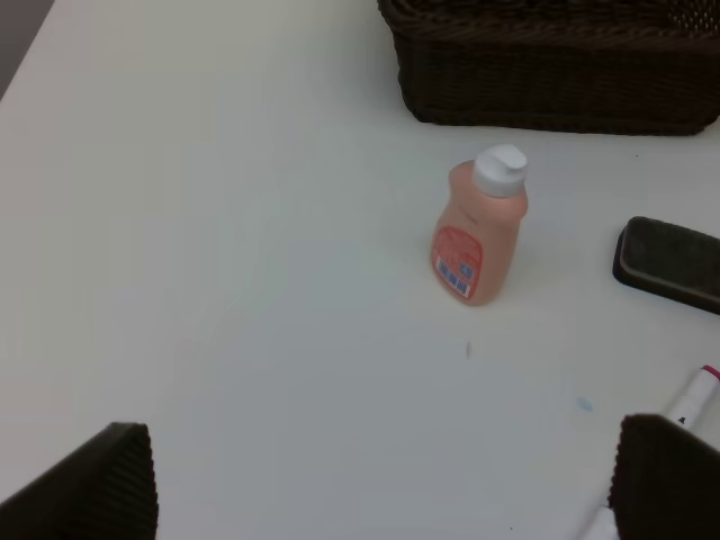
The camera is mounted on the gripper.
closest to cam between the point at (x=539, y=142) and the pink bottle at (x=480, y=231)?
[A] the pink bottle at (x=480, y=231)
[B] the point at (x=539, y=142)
A
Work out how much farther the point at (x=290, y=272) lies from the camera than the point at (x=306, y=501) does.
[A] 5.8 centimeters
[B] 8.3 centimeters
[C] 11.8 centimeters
B
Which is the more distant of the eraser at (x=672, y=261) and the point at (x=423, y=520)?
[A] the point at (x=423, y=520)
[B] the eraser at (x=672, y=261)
B
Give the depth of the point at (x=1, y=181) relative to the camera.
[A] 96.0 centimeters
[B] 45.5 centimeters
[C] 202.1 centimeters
B
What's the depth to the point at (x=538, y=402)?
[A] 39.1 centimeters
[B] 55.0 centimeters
A
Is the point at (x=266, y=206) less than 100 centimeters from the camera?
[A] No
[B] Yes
B
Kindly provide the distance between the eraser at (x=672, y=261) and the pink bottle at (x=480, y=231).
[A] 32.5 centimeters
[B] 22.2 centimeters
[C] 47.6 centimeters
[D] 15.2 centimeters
D
